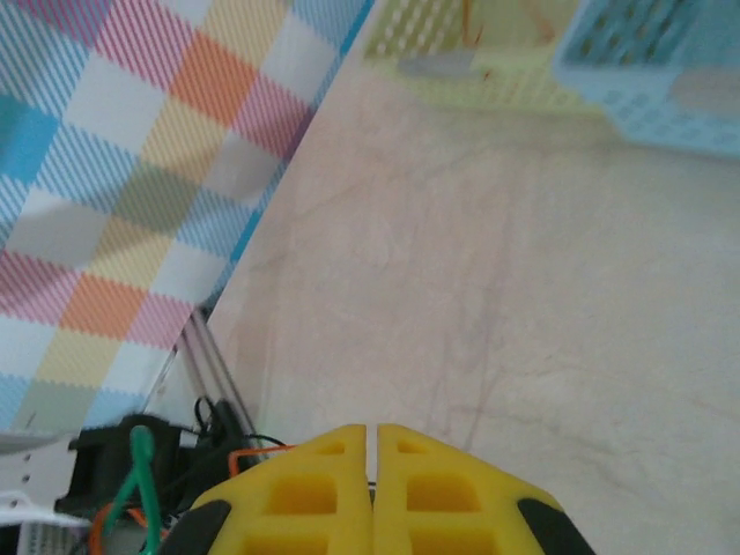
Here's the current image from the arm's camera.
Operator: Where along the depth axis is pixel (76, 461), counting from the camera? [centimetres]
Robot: 36.8 centimetres, roughly.
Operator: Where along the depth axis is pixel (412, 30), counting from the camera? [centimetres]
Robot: 39.9 centimetres, roughly.
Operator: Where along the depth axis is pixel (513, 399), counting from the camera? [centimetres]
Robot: 27.7 centimetres, roughly.
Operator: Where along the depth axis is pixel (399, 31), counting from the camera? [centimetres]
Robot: 39.5 centimetres, roughly.
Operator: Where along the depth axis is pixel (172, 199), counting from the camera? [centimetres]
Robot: 62.3 centimetres, roughly.
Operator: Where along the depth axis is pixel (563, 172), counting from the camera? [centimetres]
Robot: 30.1 centimetres, roughly.
